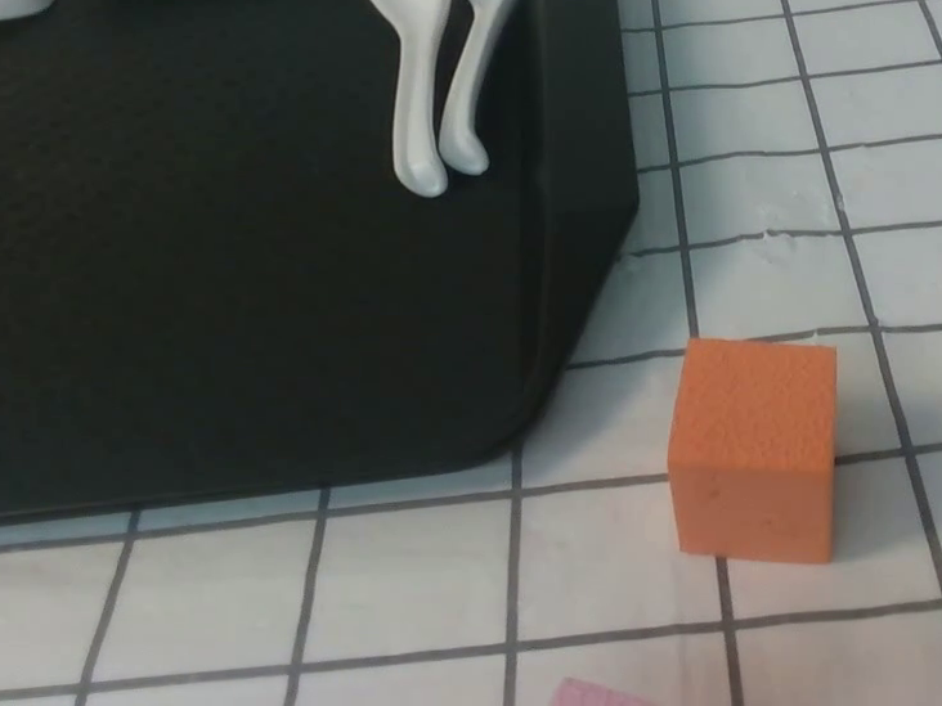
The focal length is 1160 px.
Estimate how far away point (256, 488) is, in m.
0.27
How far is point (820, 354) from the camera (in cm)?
24.4
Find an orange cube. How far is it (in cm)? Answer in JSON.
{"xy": [756, 450], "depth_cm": 22.8}
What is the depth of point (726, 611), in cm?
24.3
